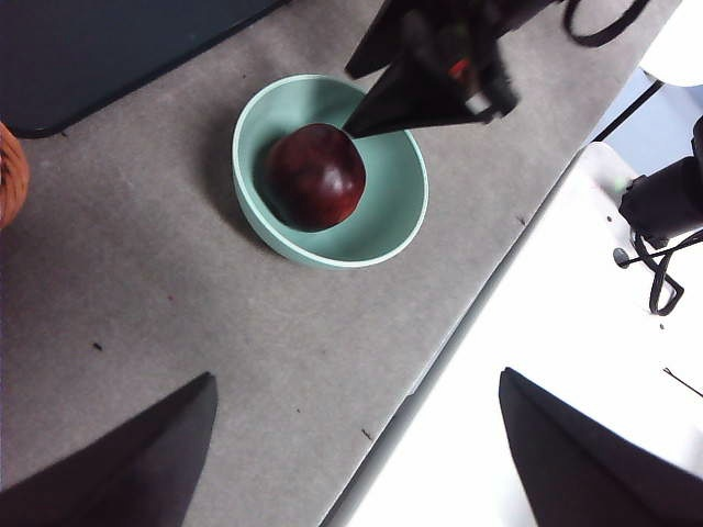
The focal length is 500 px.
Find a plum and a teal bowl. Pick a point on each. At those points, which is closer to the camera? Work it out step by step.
Plum: at (315, 177), depth ≈ 28.0 cm
Teal bowl: at (390, 210), depth ≈ 32.7 cm
Comparison: 28.0 < 32.7
Answer: plum
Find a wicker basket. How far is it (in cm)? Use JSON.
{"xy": [6, 177], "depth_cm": 20.6}
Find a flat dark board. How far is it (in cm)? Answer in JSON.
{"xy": [89, 56], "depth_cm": 29.6}
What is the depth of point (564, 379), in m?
0.388
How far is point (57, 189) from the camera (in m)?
0.272
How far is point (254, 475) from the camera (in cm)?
27.4
